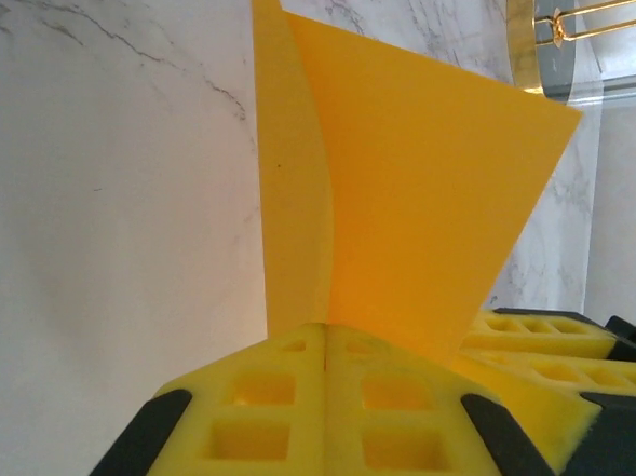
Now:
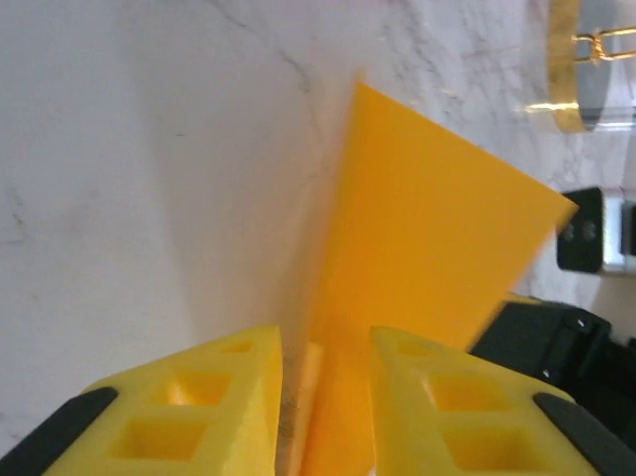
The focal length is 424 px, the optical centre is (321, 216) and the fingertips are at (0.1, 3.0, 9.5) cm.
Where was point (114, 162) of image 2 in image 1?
[19, 230]
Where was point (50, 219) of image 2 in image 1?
out of view
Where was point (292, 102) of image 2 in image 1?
[226, 132]
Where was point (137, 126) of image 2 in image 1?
[43, 187]
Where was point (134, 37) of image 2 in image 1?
[26, 90]
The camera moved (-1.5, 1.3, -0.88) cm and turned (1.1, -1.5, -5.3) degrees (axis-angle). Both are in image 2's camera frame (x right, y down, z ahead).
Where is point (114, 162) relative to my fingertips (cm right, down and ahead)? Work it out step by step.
Match in image 1: (19, 230)
Lens distortion: small
Corrected for the turn = (19, 230) rotated by (-1.1, 1.5, 5.3) degrees = (35, 211)
Shift in x = 35 - 114 = -79 px
Pixels from centre = 35 - 321 = -286 px
Depth = (focal length · move right - pixels from centre · move ahead) / shift = (424 · (-1.5) - (-286) · (-0.88)) / (-79) = (-636 - 251.68) / (-79) = -887.68 / (-79) = 11.2 cm
Right of the camera = (x - centre x) · depth / focal length = (114 - 321) · 11.2 / 424 = -5.5 cm
Down from the camera = (y - centre y) · depth / focal length = (162 - 216) · 11.2 / 424 = -1.4 cm
From the fingertips = (right, down, depth) - fingertips = (-5.5, -1.4, 11.2) - (0.1, 3.0, 9.5) = (-5.6, -4.4, 1.7) cm
Would closing now pinch that exact spot? no
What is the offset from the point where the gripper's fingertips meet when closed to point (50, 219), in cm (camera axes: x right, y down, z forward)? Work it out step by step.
Match in image 1: out of view, so can't triangulate
Depth ≈ 9.9 cm
Right of the camera = (x - centre x) · depth / focal length = (50 - 321) · 9.9 / 424 = -6.3 cm
Down from the camera = (y - centre y) · depth / focal length = (219 - 216) · 9.9 / 424 = 0.1 cm
From the fingertips = (right, down, depth) - fingertips = (-6.3, 0.1, 9.9) - (0.1, 3.0, 9.5) = (-6.4, -2.9, 0.4) cm
Would closing now pinch that exact spot? no
